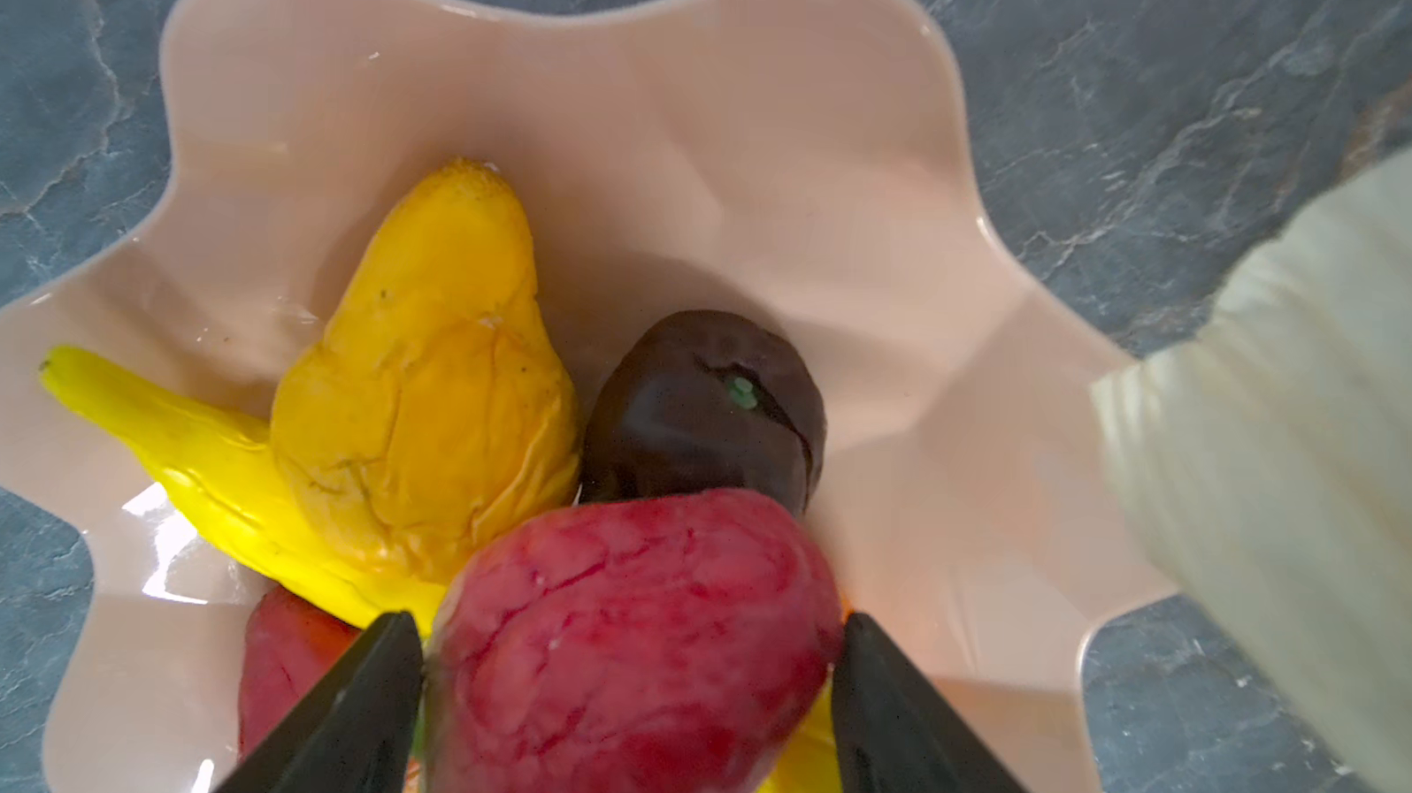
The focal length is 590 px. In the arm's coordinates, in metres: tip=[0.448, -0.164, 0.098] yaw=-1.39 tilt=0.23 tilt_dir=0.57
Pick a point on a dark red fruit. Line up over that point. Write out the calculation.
Dark red fruit: pixel (640, 635)
Where the gripper would land: (614, 657)
Offset right in the picture ≈ 0.004 m
Offset up in the picture ≈ 0.011 m
Picture right, in the arm's axes = (cos(yaw), sin(yaw)) = (cos(-1.39), sin(-1.39)) = (0.180, -0.984)
Picture up, in the arm's axes = (-sin(yaw), cos(yaw)) = (0.984, 0.180)
Move = offset right * picture right + offset up * picture up = 0.004 * (0.180, -0.984) + 0.011 * (0.984, 0.180) = (0.012, -0.002) m
Goal = tip + move = (0.448, -0.164) + (0.012, -0.002) = (0.460, -0.166) m
Distance to move = sqrt(0.012^2 + (-0.002)^2) = 0.012 m
Lined up to begin with (within 0.02 m)? 0.012 < 0.02, so yes
